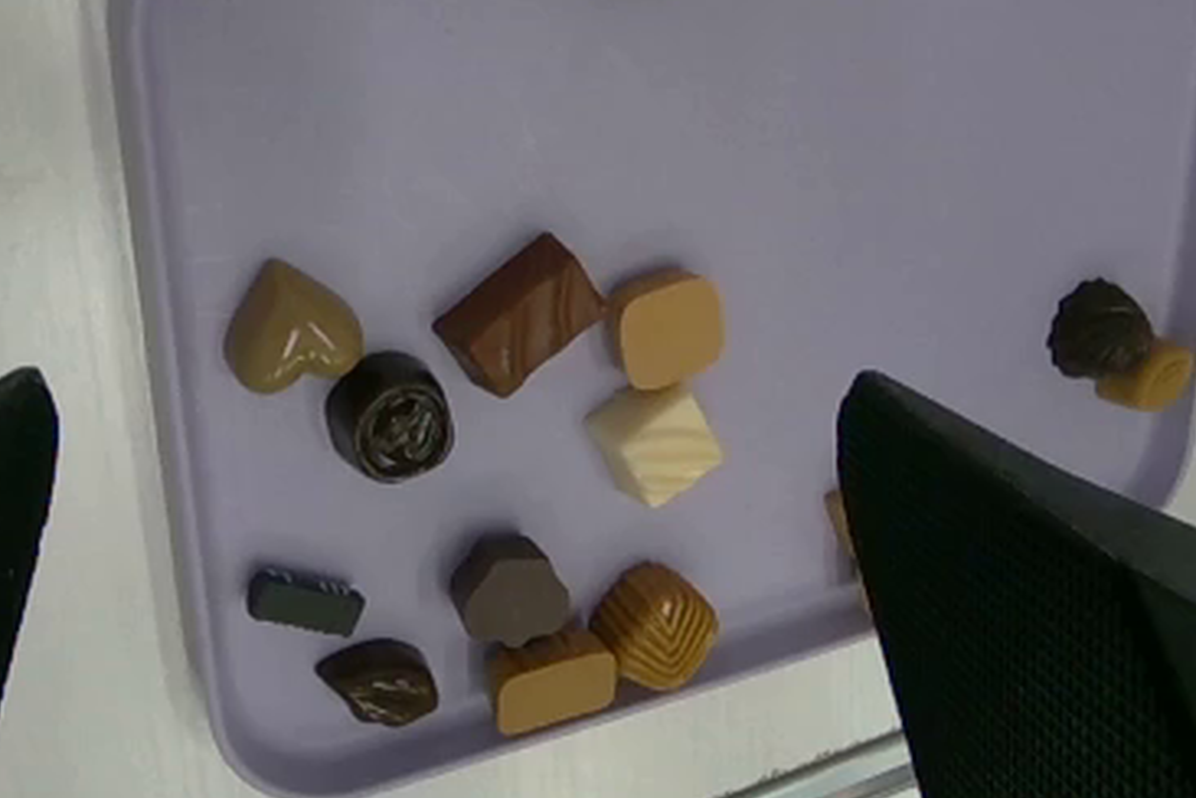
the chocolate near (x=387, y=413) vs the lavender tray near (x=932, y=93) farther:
the lavender tray
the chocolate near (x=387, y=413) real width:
28 millimeters
